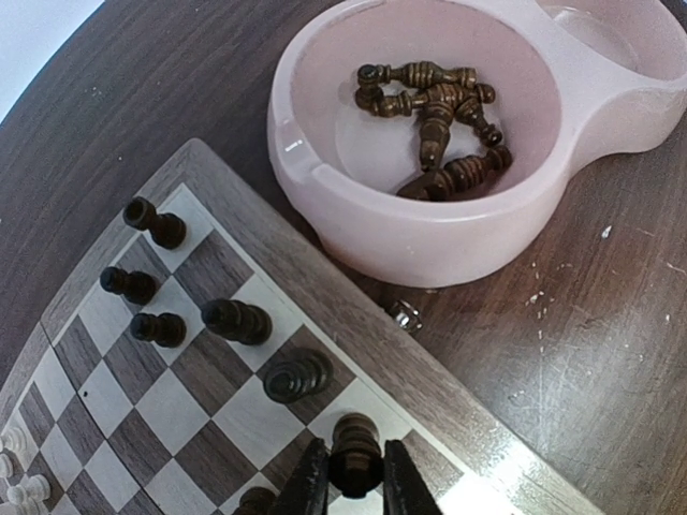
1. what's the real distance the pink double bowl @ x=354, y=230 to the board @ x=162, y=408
11.8 cm
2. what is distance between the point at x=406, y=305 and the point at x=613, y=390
12.2 cm
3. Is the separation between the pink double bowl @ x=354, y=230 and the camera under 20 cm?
yep
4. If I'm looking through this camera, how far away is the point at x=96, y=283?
15.8 cm
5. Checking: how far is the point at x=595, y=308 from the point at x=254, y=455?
17.8 cm
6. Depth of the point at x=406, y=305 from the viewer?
15.7 cm
